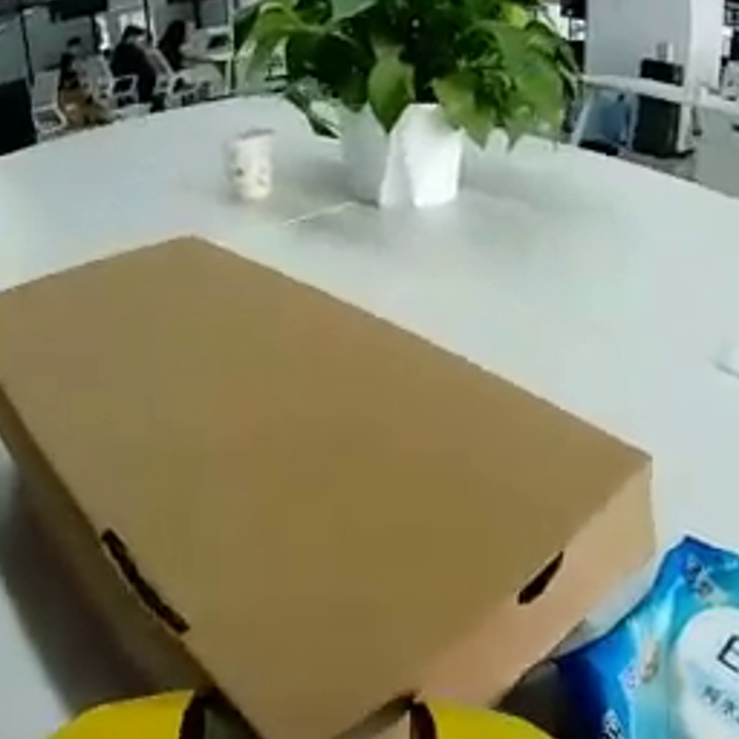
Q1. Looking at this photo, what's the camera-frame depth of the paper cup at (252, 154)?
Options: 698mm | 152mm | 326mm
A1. 698mm

